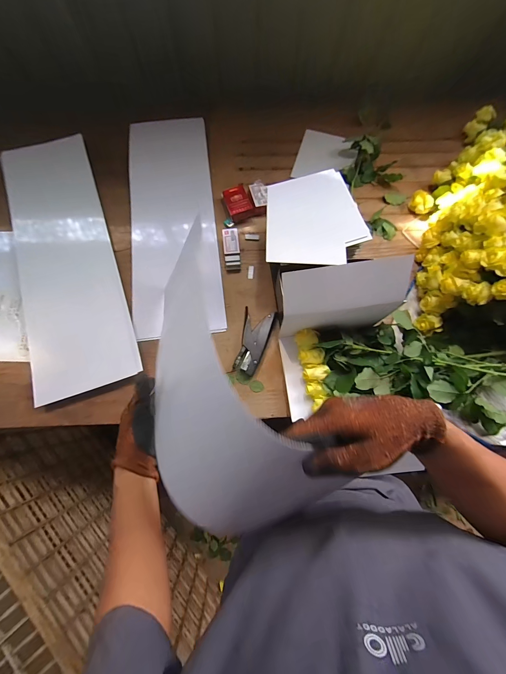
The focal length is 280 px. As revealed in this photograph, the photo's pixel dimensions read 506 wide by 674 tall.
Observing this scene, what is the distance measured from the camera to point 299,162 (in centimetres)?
76.6

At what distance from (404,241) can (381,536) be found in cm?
66.5

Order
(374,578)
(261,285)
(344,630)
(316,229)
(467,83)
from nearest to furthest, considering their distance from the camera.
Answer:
(344,630) < (374,578) < (316,229) < (261,285) < (467,83)

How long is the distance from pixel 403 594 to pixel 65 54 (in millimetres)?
1400

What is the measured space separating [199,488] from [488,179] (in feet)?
2.679

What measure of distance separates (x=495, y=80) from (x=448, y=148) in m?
0.208

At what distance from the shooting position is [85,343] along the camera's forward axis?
61.8 cm

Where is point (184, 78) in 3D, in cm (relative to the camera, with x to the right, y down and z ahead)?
(-20.3, -77.0, 82.3)

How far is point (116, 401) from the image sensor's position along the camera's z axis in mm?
595

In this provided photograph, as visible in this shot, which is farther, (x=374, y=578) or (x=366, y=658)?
(x=374, y=578)

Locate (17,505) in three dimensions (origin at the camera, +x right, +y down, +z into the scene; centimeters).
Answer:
(-57.6, 41.2, 67.5)

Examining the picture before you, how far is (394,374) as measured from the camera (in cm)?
55.8

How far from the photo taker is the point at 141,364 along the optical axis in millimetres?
585

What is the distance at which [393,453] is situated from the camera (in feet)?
0.794

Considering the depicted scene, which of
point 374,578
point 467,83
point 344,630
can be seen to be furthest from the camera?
point 467,83

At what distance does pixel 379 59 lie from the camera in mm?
810

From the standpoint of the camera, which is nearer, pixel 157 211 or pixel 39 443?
pixel 157 211

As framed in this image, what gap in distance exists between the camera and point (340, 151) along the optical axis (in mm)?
776

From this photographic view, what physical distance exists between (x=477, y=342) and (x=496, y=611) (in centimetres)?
52.8

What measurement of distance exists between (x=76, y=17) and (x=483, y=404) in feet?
4.400

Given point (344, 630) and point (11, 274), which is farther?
point (11, 274)

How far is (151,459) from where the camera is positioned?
0.397m

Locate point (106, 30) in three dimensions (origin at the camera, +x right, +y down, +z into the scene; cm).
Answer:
(-39.5, -82.6, 74.3)
